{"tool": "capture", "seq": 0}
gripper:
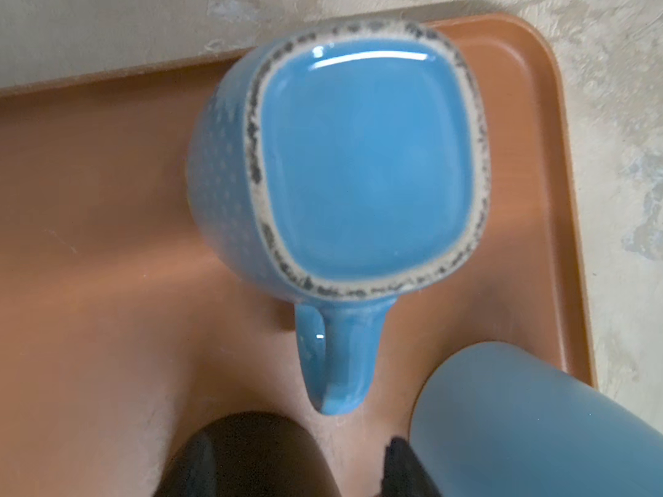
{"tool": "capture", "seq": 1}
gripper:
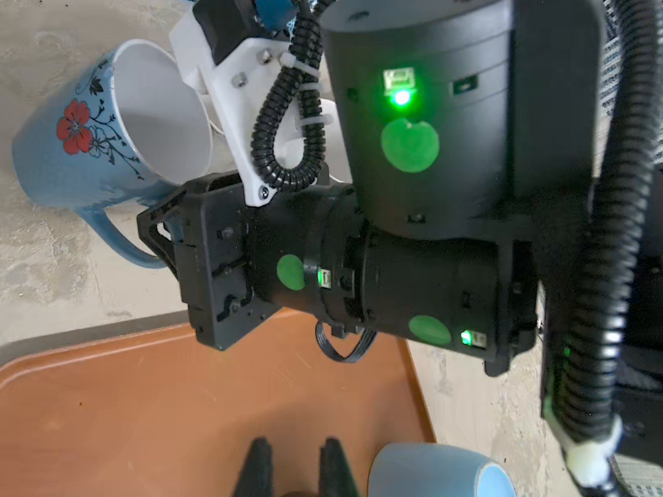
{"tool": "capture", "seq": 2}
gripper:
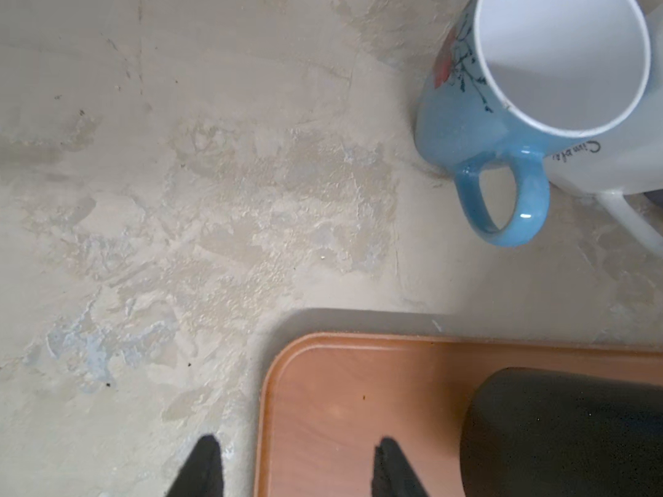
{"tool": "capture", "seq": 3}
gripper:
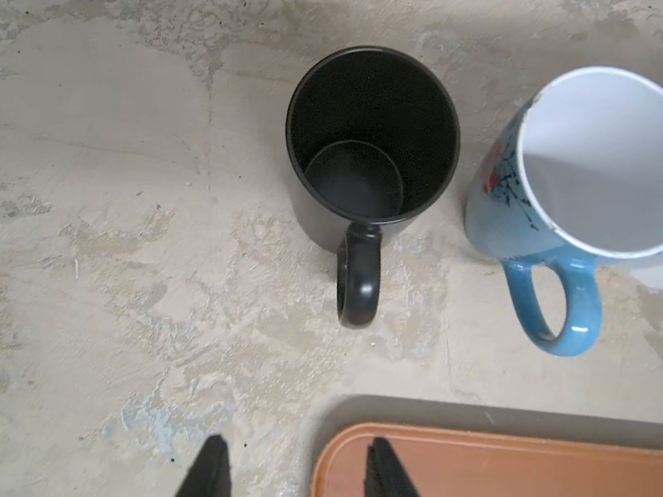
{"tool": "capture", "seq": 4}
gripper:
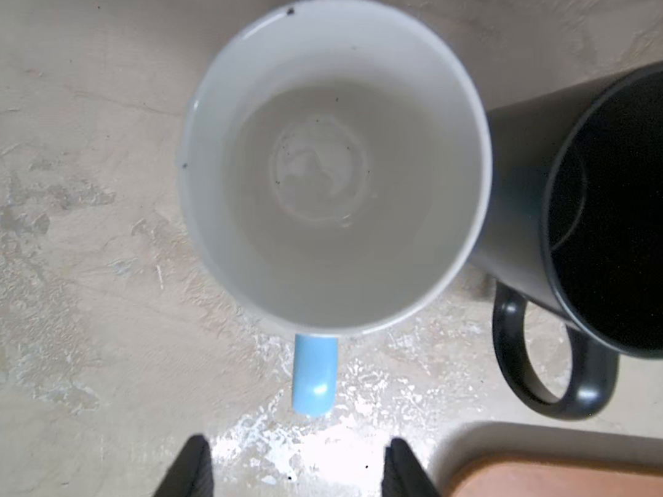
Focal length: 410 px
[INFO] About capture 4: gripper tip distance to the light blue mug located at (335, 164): 136 mm
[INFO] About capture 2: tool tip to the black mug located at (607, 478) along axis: 31 mm
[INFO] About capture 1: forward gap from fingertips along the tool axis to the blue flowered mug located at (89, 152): 149 mm
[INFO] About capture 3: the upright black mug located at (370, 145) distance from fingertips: 218 mm
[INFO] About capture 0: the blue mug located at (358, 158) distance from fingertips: 66 mm
